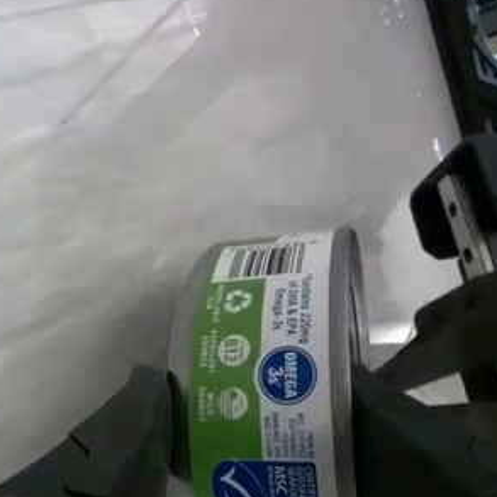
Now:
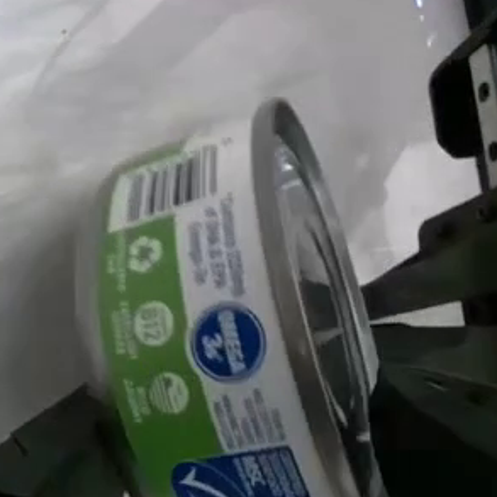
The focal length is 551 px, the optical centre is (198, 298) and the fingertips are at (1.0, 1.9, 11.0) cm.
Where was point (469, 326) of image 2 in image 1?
[471, 401]
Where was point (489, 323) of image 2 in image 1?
[487, 397]
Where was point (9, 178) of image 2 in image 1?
[14, 256]
